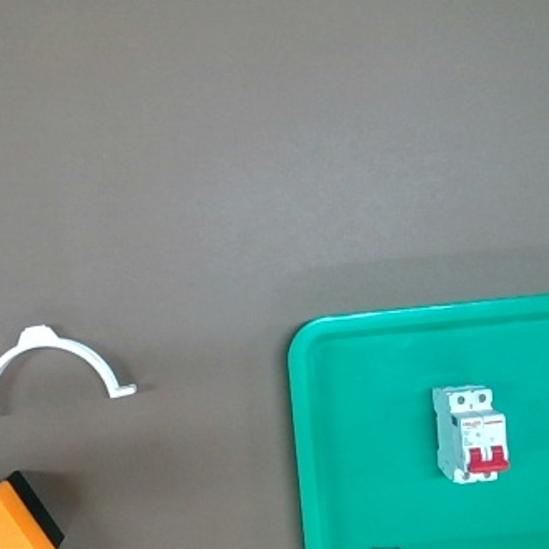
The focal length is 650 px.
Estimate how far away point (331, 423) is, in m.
0.572
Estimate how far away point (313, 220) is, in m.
0.558
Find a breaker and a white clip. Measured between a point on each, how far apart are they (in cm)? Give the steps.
Breaker: at (473, 435), depth ≈ 50.7 cm
White clip: at (37, 335), depth ≈ 55.5 cm
Difference in the image plane ≈ 36.6 cm
Depth difference = 55.5 − 50.7 = 4.8 cm
Distance = √(difference in the image plane² + depth difference²) = √(36.6² + 4.8²) = 36.9 cm
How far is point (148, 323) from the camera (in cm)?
56.7
